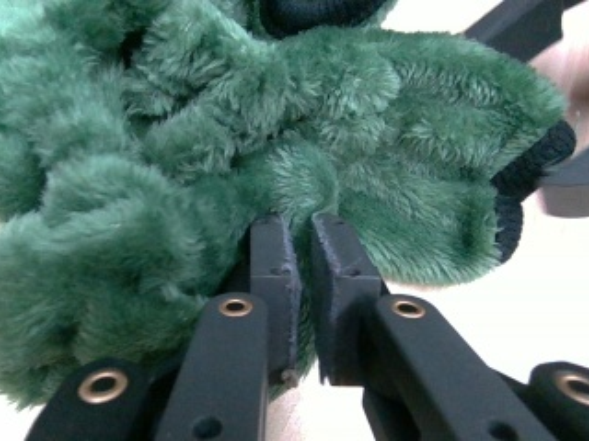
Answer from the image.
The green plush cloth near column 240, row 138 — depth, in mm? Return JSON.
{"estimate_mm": 102}
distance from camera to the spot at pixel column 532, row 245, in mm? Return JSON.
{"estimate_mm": 140}
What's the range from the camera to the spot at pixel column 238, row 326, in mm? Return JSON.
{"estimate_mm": 61}
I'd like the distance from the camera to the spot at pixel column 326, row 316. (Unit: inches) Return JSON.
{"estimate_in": 3.1}
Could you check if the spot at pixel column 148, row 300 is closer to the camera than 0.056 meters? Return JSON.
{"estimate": false}
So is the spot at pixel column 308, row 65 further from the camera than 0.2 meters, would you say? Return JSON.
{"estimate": false}
